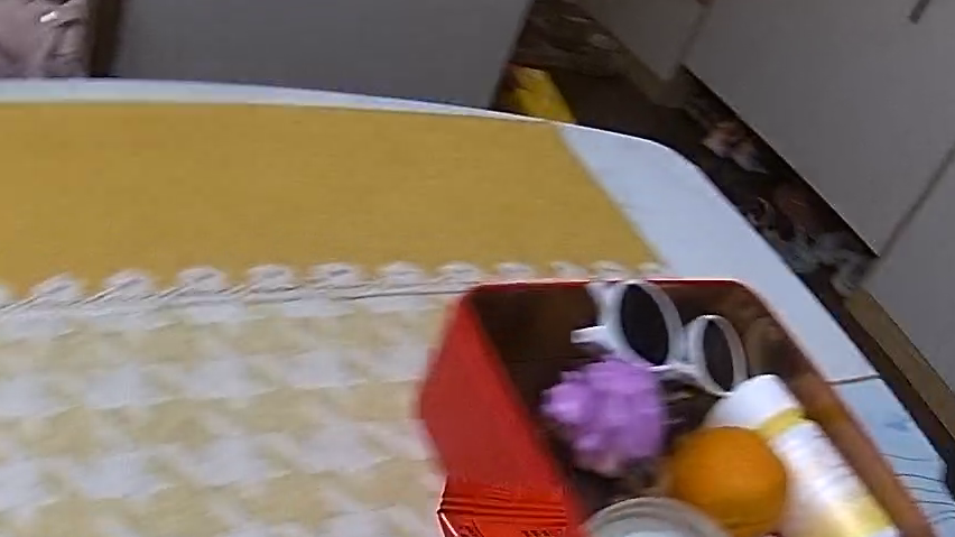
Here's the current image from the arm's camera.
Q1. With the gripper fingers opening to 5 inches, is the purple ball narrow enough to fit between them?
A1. Yes.

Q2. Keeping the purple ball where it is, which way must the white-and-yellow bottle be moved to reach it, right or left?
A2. Left.

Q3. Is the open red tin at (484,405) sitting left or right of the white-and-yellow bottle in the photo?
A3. Left.

